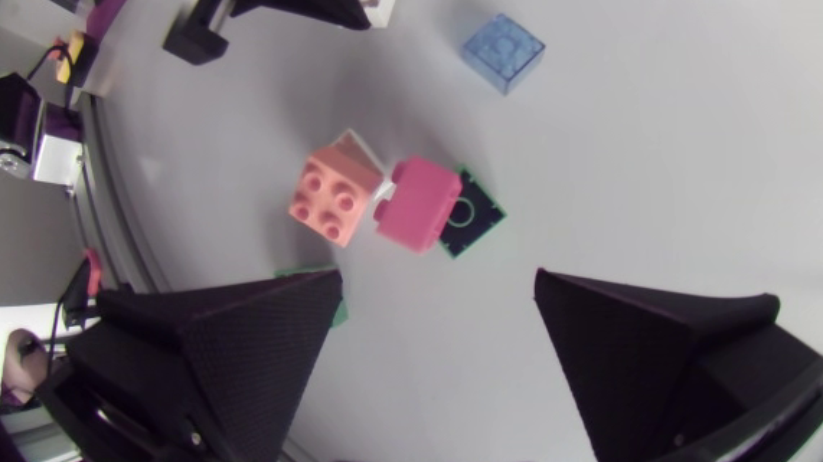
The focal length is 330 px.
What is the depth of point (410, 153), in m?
0.17
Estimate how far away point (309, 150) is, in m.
0.18
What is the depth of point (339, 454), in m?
0.16
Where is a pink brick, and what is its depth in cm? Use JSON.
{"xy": [412, 215], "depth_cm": 11.6}
